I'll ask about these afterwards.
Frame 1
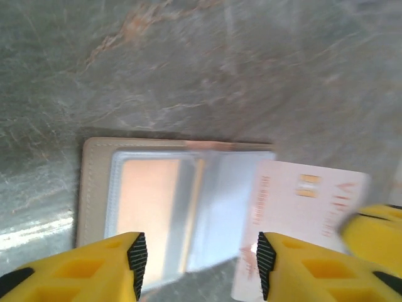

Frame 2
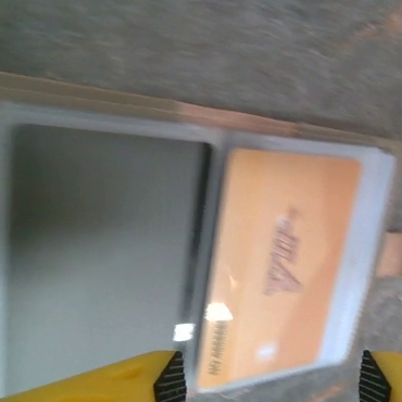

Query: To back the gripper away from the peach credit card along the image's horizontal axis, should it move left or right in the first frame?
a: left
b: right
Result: a
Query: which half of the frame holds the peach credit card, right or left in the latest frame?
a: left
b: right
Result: b
